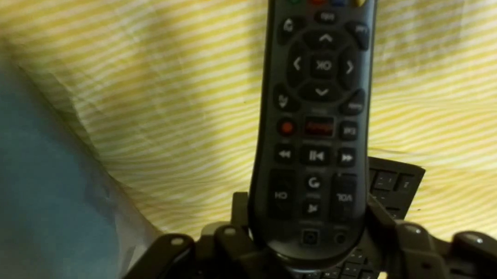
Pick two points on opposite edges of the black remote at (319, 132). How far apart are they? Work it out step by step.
True span ~ 4.3 cm
Opposite edges: (259, 130), (366, 135)
Span in pixels = sqrt((366 - 259)**2 + (135 - 130)**2) = 107 px
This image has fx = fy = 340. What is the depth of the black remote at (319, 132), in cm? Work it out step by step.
Distance = focal length * true span / span in pixels = 340 * 4.3 / 107 = 13.7 cm
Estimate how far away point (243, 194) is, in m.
0.155
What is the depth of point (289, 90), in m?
0.135
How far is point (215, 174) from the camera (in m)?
0.309
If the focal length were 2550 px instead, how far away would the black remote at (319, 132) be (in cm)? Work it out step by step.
Distance = focal length * true span / span in pixels = 2550 * 4.3 / 107 = 102.5 cm
